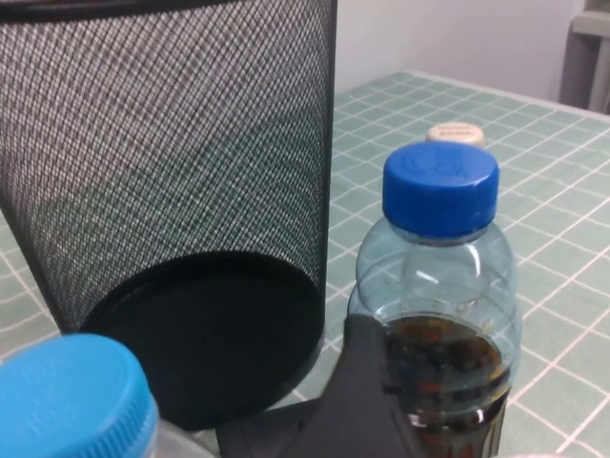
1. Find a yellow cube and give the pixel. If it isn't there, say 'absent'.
absent
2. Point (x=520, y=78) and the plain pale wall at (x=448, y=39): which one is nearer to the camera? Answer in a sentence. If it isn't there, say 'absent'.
Of point (x=520, y=78) and the plain pale wall at (x=448, y=39), nearest the camera position is the plain pale wall at (x=448, y=39).
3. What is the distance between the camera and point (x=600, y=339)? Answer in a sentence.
Along the camera's viewing axis, point (x=600, y=339) is 16.4 inches out.
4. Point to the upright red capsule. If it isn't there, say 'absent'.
absent
